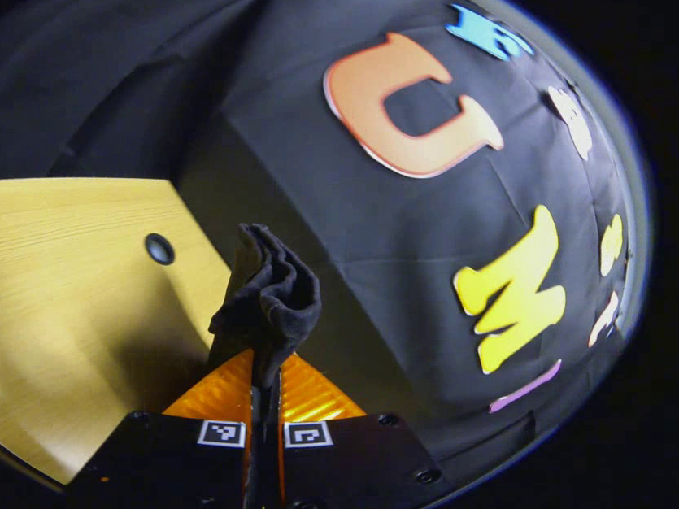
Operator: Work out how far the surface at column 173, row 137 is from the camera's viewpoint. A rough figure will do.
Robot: Approximately 36 centimetres
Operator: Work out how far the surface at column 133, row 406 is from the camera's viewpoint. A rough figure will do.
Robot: Approximately 13 centimetres
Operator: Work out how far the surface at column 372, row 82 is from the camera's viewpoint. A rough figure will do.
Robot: Approximately 35 centimetres
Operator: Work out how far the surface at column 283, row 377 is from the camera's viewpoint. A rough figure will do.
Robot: Approximately 10 centimetres
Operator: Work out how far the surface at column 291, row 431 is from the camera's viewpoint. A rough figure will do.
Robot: Approximately 6 centimetres
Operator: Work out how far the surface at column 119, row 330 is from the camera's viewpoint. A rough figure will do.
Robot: Approximately 17 centimetres
